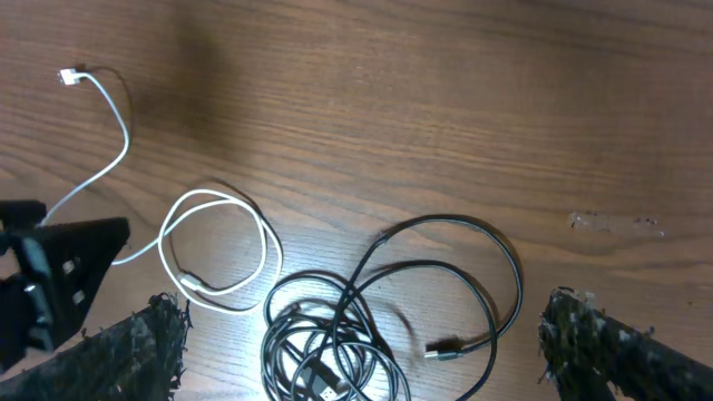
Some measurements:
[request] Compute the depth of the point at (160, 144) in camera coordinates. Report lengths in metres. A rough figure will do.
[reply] Approximately 0.35 metres
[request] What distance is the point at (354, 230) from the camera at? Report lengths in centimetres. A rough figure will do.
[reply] Approximately 34 centimetres
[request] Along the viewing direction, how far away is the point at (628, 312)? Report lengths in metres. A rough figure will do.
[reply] Approximately 0.33 metres
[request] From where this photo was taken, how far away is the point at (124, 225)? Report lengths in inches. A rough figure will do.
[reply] Approximately 10 inches
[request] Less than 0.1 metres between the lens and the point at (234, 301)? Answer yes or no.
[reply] No
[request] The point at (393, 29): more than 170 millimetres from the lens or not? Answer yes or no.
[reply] Yes
